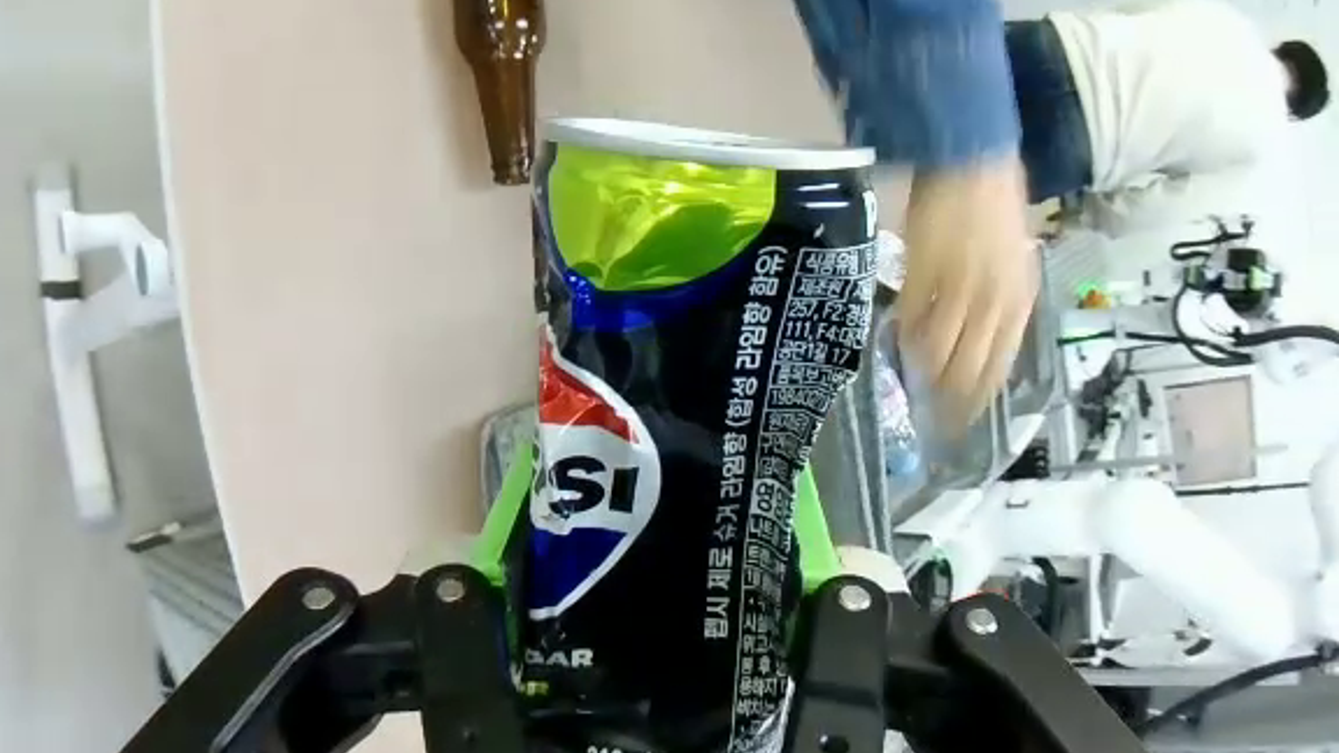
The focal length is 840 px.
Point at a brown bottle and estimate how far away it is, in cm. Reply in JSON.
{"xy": [496, 10], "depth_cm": 48.2}
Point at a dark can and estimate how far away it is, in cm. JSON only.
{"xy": [703, 393], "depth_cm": 11.1}
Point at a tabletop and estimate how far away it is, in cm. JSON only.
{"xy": [314, 228], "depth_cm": 42.5}
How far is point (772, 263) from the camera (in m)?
0.106
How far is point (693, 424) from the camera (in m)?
0.112
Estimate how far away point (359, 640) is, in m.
0.105
